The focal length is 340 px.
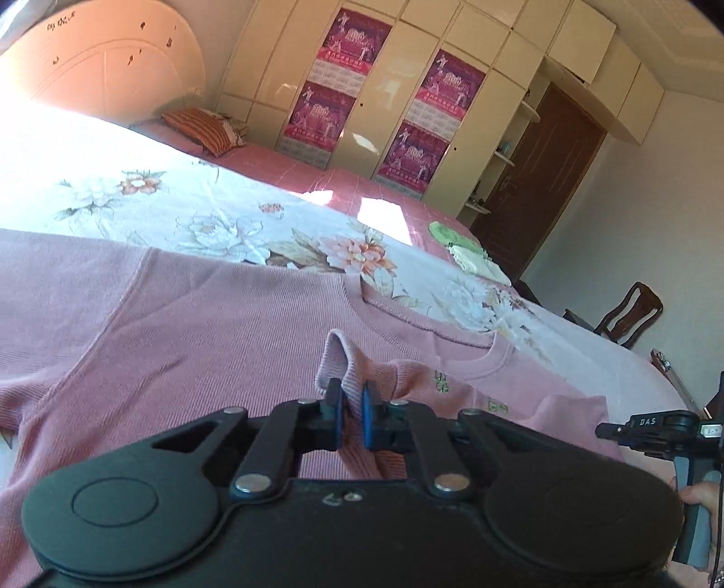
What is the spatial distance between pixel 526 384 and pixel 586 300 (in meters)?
2.930

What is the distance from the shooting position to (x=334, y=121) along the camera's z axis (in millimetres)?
2185

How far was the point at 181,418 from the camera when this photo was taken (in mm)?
156

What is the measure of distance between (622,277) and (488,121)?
1.696 m

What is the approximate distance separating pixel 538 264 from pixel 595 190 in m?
1.077

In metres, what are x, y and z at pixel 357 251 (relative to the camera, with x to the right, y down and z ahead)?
(0.004, -0.068, 0.408)

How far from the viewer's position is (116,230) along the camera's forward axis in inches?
9.84

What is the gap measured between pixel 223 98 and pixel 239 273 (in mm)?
2490

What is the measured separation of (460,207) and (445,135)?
614mm

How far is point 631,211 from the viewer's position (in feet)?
7.055

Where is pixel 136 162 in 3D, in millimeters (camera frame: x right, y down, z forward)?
(-296, -198, 358)

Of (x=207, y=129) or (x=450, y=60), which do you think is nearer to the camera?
(x=207, y=129)

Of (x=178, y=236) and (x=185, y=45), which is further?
(x=185, y=45)

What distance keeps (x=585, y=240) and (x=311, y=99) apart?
9.109ft

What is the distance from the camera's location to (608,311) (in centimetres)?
224.4

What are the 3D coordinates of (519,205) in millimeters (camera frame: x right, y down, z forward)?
(1642, -1022, 2976)

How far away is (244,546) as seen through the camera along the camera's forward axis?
42mm

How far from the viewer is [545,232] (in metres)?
3.141

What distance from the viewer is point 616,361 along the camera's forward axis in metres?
0.528

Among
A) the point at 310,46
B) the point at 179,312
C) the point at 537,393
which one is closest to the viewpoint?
the point at 179,312

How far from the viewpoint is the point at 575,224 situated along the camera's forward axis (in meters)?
2.873

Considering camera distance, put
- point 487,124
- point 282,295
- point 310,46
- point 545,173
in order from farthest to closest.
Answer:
point 545,173
point 487,124
point 310,46
point 282,295

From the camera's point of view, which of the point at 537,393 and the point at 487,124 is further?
the point at 487,124
